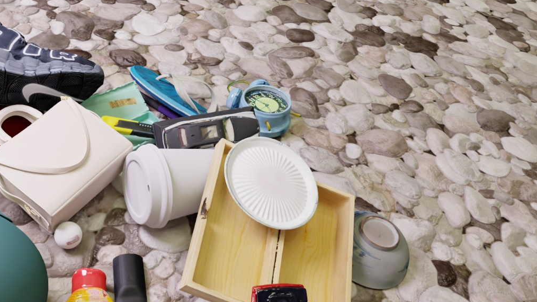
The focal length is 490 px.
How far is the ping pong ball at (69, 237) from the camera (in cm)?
72.2
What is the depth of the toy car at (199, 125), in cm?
85.1
